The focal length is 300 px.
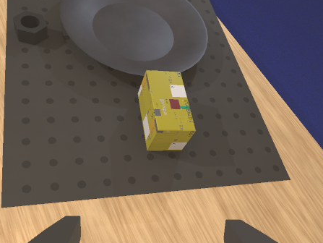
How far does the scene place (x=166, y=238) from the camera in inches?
12.24

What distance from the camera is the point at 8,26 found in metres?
0.409

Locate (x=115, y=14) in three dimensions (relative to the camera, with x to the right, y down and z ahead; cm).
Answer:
(-7.3, -16.7, 48.1)

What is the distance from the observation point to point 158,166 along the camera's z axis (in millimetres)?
356

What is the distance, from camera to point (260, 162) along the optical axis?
1.327ft

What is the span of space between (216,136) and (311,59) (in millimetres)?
2026

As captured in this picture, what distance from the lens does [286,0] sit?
2518 millimetres

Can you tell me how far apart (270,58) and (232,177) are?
5.955ft

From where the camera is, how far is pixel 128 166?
344mm

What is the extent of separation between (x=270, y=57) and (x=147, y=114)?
1861 mm

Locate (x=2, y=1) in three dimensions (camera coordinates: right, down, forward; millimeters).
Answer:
(-230, -174, 433)

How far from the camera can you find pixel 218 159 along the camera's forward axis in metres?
0.387

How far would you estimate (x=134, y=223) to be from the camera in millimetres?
310

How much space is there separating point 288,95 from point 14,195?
1.837 m

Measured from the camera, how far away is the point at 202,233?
0.326m

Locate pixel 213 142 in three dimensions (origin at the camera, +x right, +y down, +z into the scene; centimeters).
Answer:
(6.7, 2.7, 40.1)
